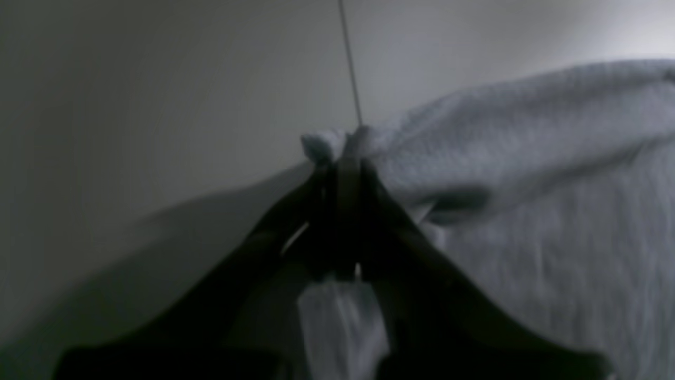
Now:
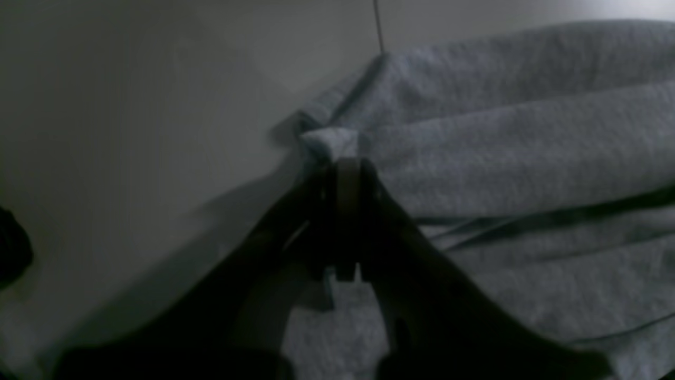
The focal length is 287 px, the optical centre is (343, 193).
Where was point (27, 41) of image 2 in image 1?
out of view
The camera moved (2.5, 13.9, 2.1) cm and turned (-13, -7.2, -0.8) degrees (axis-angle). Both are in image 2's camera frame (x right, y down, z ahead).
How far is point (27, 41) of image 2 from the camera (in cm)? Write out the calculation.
In image 1: out of view, so can't triangulate
Depth by eye ≈ 13.2 cm
